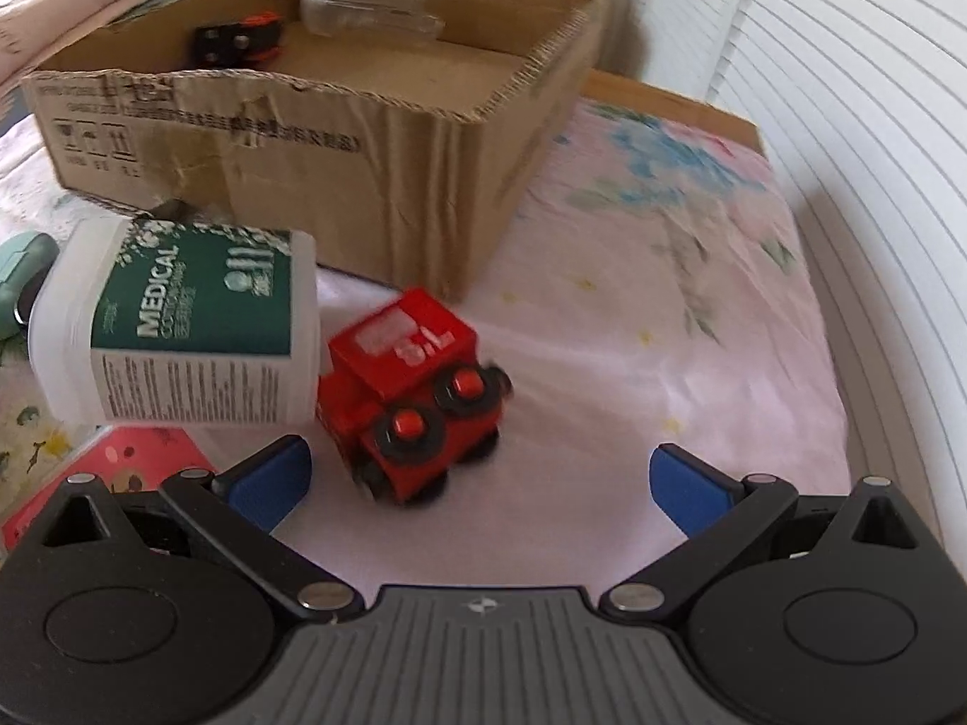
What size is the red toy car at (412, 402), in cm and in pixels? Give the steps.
Real span ≈ 4.9 cm
Opposite edges: (355, 323), (456, 463)
Apparent span = √((456 − 355)² + (463 − 323)²) = 173 px
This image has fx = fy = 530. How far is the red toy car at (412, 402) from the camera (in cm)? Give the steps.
Depth = focal length × real span / apparent span = 530 × 4.9 / 173 = 15.0 cm
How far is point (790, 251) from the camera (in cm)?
24.7
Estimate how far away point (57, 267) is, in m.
0.11
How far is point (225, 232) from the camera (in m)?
0.15
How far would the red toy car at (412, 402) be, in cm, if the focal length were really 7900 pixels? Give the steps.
Depth = focal length × real span / apparent span = 7900 × 4.9 / 173 = 223.8 cm
